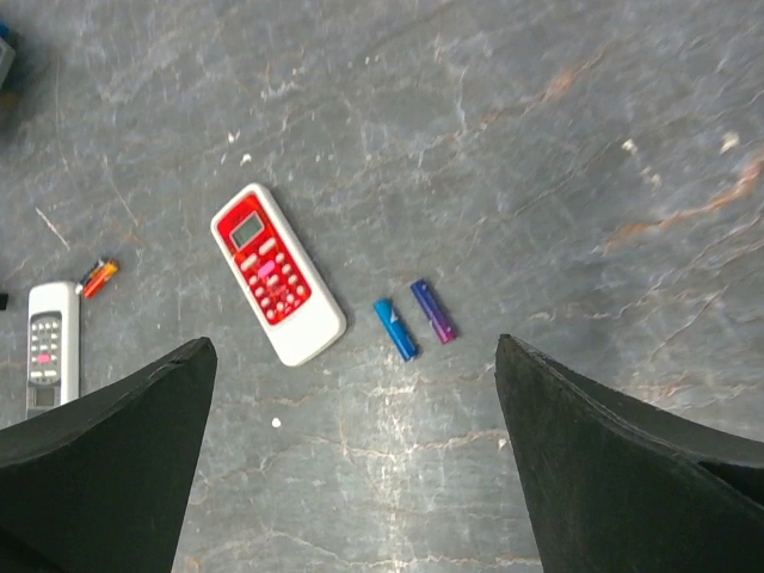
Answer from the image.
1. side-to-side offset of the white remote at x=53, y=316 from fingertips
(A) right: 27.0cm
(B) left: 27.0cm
B
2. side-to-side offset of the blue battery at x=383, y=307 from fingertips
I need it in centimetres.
Right: 1.8cm.
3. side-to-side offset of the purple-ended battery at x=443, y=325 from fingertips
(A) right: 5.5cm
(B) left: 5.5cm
A
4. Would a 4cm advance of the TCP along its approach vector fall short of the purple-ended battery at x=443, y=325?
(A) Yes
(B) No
A
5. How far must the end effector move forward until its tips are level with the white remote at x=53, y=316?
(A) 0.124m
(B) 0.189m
B
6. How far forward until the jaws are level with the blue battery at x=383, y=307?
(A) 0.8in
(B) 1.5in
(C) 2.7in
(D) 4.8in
D
